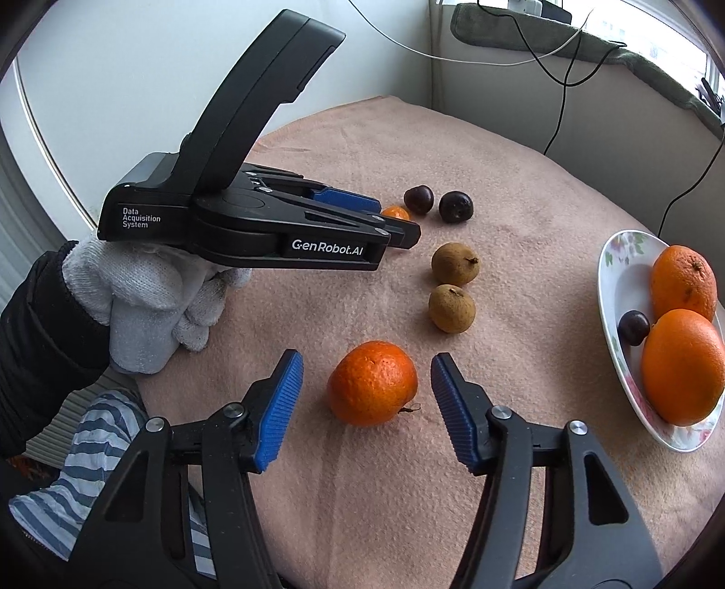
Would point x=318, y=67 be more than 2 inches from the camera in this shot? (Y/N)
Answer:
Y
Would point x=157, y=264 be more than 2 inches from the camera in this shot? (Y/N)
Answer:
Y
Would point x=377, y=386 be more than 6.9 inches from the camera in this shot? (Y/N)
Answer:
N
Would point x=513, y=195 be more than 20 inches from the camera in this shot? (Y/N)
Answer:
N
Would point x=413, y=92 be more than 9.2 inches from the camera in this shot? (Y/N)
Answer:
Y
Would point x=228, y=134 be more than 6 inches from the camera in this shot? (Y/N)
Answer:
N
